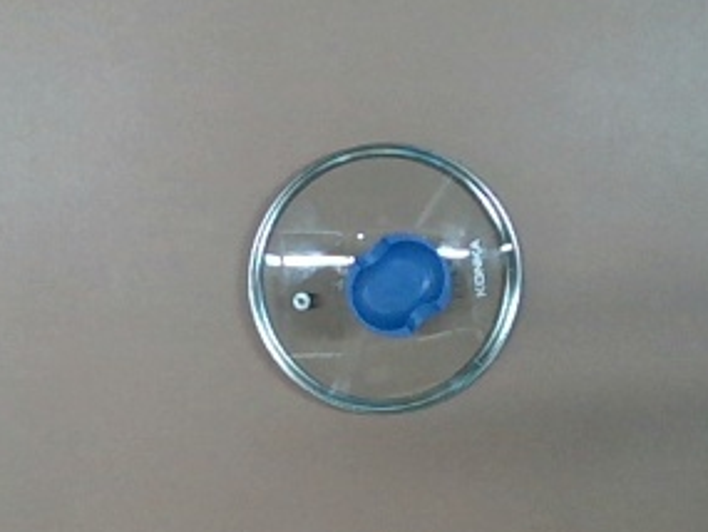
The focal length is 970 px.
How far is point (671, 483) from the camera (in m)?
0.62
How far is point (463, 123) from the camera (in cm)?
61.0
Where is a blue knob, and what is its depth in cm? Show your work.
Position in the image: (398, 284)
Endpoints: (359, 320), (438, 251)
Size in pixels = √((438 - 359)² + (320 - 251)²) = 105 px
Real size ≈ 6.0 cm
Distance from the camera = focal length · real size / size in pixels = 970 · 6.0 / 105 = 55.4 cm
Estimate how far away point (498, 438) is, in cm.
62.4
